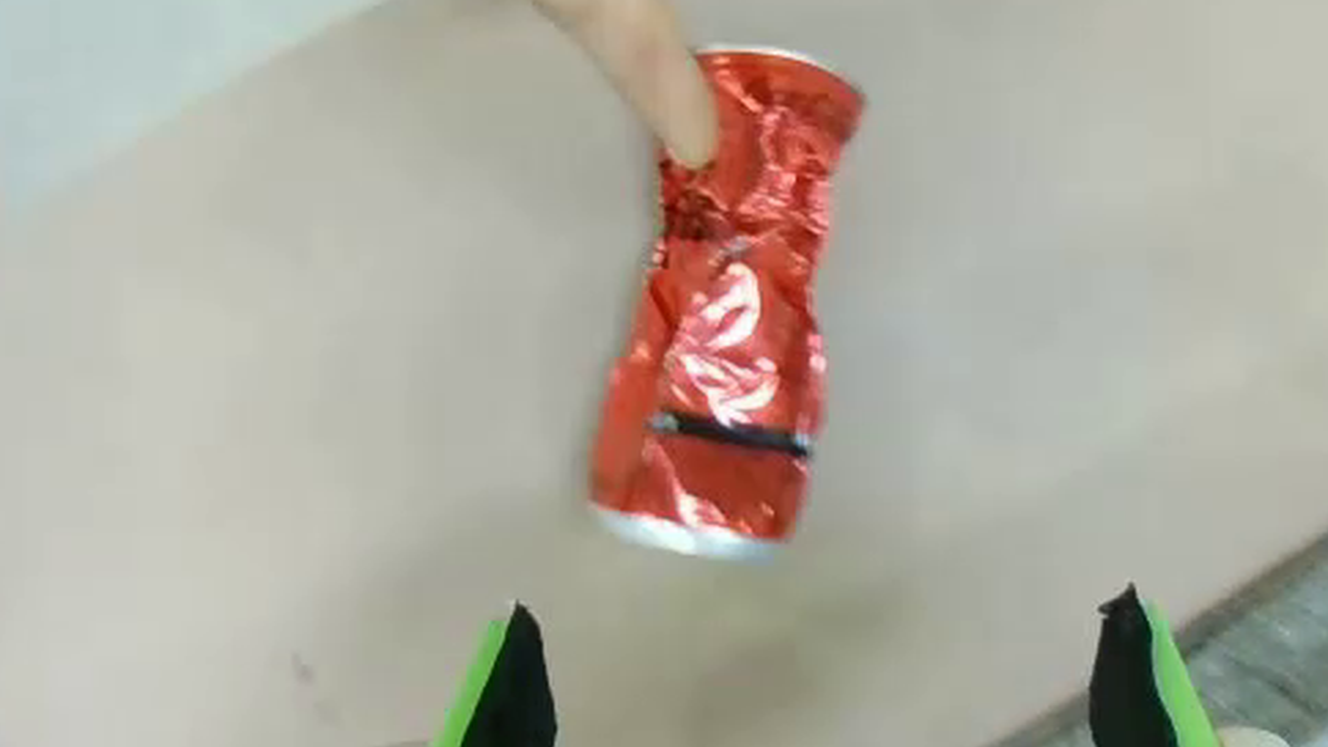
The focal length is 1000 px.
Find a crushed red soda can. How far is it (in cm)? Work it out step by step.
Position in the image: (728, 336)
Endpoints: (682, 551), (785, 54)
Size in pixels = sqrt((785 - 682)**2 + (551 - 54)**2) = 508 px
Real size ~ 12.1 cm
Depth = focal length * real size / size in pixels = 1000 * 12.1 / 508 = 23.8 cm
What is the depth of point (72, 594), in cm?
25.8
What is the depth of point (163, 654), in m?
0.261
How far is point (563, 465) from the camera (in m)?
0.274
